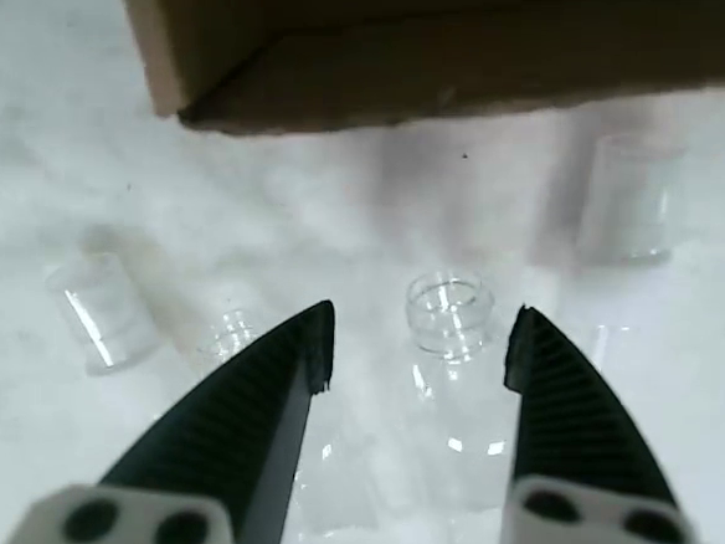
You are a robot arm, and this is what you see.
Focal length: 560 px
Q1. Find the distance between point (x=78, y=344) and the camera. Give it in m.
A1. 0.160 meters

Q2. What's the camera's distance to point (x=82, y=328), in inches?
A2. 6.2 inches

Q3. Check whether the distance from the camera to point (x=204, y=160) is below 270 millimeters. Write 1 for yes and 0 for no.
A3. 1

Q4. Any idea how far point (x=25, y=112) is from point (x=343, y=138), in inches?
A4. 2.8 inches

